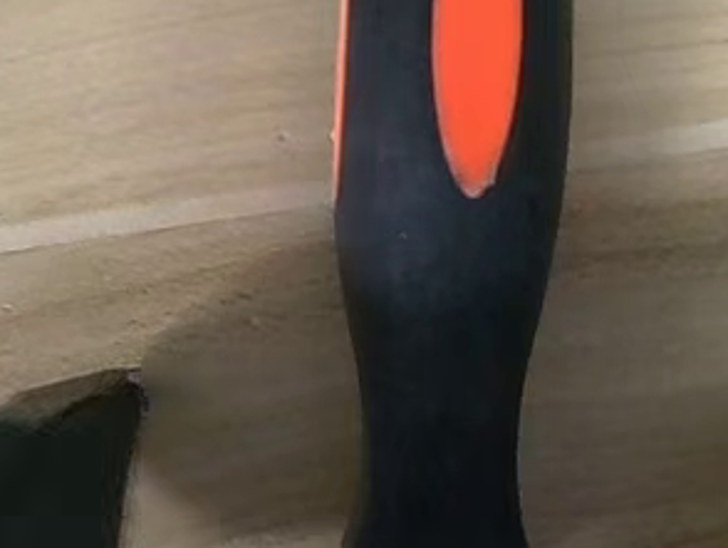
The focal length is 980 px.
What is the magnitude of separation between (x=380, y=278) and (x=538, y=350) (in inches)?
0.98

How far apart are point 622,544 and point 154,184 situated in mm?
66

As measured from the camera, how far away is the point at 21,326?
0.110 meters

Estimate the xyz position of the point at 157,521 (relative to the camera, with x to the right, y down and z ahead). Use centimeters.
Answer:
(-2.3, 2.7, 10.6)

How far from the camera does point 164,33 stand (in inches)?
4.57

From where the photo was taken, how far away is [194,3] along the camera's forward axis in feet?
0.383

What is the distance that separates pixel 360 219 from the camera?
3.75 inches

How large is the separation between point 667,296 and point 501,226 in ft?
0.094

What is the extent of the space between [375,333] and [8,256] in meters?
0.045

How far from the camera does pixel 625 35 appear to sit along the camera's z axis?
11.6cm

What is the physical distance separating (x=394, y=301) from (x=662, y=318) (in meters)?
0.035

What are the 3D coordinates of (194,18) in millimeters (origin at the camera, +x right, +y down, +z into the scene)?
(-20, -30, 116)

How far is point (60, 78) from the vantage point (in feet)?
0.380

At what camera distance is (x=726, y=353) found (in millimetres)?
109

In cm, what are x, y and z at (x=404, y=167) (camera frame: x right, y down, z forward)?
(0.4, -1.0, 9.3)

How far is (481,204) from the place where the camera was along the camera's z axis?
0.303 feet

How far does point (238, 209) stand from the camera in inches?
4.41
